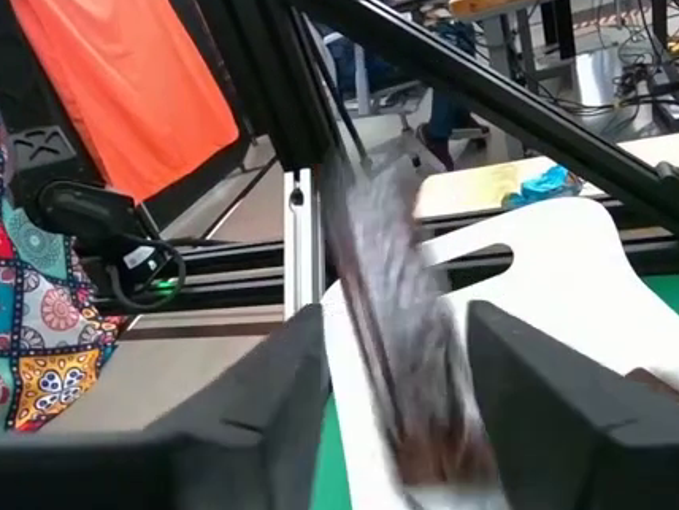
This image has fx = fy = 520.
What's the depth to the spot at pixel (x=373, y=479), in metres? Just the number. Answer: 0.183
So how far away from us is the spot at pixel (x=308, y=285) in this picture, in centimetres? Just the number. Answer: 34.4
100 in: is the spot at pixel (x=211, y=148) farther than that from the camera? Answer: yes
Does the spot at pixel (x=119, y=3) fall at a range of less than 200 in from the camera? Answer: yes
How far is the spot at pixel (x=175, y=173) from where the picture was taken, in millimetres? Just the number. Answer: 2956
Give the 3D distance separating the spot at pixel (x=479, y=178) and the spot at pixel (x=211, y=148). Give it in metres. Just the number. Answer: 2.946
